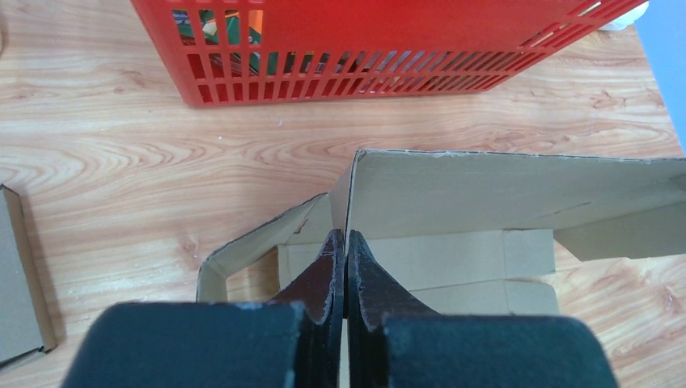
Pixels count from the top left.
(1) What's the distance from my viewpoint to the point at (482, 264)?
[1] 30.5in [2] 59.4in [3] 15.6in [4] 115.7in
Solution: [3]
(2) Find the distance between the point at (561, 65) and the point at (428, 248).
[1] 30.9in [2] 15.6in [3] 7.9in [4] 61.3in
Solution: [2]
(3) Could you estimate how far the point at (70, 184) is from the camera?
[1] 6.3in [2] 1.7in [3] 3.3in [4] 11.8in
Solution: [4]
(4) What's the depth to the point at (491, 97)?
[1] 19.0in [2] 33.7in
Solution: [1]
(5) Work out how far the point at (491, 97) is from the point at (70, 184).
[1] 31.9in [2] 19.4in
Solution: [2]
